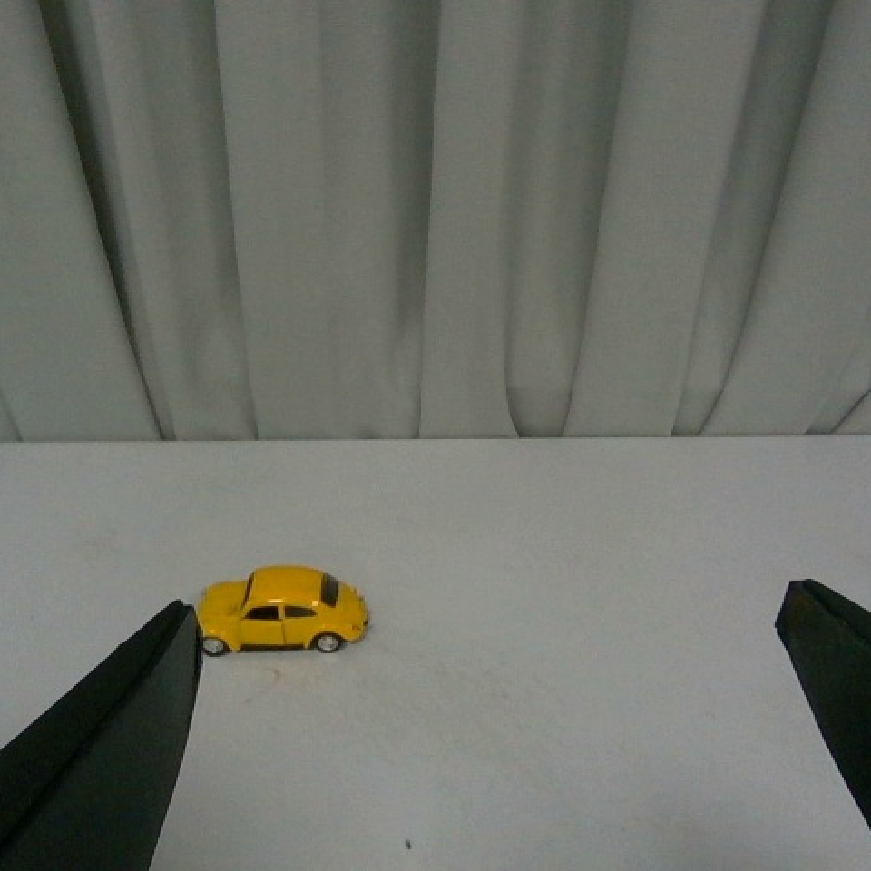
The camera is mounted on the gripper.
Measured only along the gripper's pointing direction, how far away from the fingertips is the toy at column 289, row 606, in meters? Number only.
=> 0.236
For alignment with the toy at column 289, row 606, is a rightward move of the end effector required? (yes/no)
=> no
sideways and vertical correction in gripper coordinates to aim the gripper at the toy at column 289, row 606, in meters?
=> 0.073 left and 0.218 down
